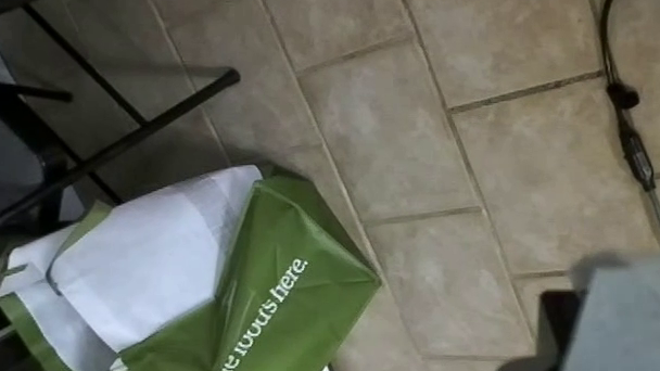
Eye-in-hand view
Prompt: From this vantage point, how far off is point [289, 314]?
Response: 4.8 feet.

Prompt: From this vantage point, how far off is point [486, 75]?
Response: 4.0 feet.

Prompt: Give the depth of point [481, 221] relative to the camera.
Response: 4.5 feet.

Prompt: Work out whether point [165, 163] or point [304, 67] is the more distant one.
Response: Point [165, 163].

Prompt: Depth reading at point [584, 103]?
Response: 3.7 feet.

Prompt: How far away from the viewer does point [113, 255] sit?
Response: 4.6 feet.

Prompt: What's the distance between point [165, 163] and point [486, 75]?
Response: 3.1 feet.

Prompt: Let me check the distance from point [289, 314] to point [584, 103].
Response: 2.1 feet.

